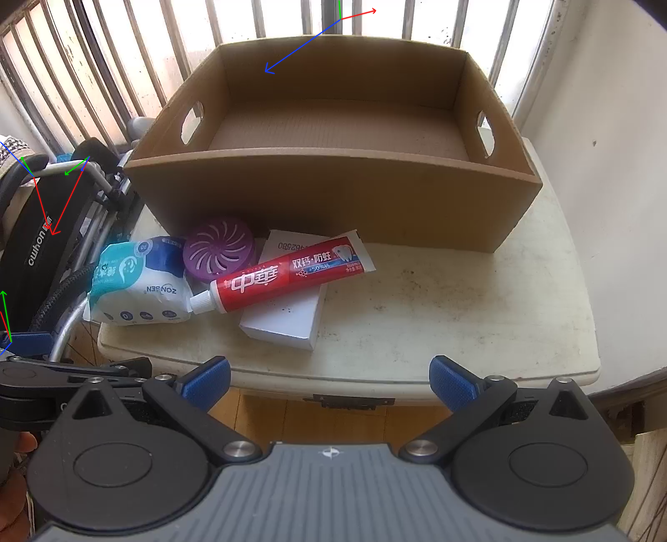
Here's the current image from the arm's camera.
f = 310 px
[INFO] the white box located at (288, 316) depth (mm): 248
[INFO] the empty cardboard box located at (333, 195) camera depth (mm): 254
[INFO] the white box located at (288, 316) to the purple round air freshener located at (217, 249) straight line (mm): 87
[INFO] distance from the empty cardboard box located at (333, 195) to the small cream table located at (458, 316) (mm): 166
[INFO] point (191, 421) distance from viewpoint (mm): 62
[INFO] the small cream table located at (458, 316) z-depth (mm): 287
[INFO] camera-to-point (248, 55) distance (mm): 347
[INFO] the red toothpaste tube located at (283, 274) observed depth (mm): 244
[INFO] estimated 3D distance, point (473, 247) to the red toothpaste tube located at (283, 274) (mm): 203
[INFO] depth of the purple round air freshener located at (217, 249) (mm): 259
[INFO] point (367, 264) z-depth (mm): 250
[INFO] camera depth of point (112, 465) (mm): 41
